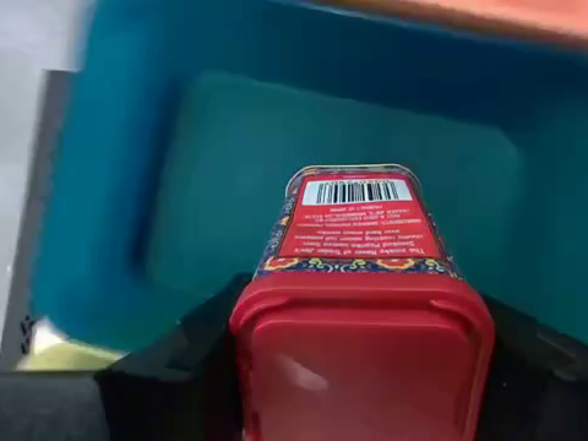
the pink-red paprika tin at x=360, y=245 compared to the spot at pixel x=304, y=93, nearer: The pink-red paprika tin at x=360, y=245.
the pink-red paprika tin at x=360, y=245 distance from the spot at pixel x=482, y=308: 0.025m.
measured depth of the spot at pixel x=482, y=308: 0.064m.
